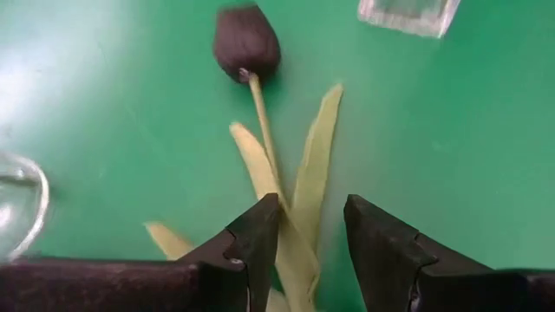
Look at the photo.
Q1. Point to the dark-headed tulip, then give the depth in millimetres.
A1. (247, 43), 137mm

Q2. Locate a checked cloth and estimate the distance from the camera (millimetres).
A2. Not in view.

